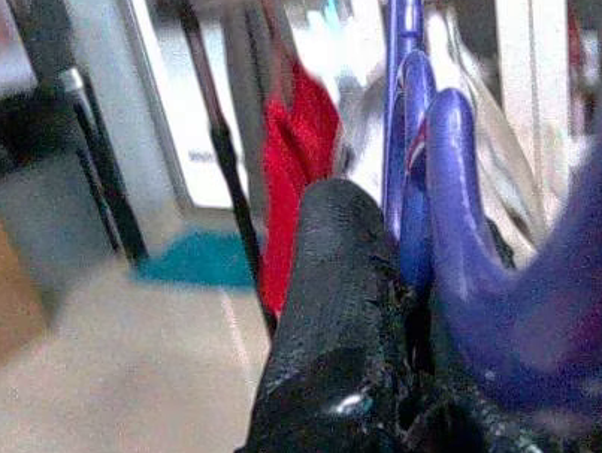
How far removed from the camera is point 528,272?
0.07 meters

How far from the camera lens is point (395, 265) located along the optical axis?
2.88 inches

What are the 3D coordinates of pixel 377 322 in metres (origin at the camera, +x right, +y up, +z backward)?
(0.008, -0.010, -0.066)

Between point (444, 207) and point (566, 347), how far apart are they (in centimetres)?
2.2

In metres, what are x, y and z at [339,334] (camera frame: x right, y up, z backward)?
(0.004, -0.011, -0.064)

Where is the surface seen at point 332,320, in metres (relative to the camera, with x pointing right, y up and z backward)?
(0.003, -0.010, -0.065)

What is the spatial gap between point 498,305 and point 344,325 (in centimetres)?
1.8

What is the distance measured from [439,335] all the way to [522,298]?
0.034 ft

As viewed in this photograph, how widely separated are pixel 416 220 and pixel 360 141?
0.62 meters

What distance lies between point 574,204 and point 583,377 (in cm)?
1.8

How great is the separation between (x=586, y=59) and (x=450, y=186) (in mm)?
1081

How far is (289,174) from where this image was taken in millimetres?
706

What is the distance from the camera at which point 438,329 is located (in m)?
0.07

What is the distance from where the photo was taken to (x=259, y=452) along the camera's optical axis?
61 mm

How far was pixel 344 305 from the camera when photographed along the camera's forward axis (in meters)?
0.07

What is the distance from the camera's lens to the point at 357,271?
0.07m

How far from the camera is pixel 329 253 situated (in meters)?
0.07

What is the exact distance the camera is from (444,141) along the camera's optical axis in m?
0.08
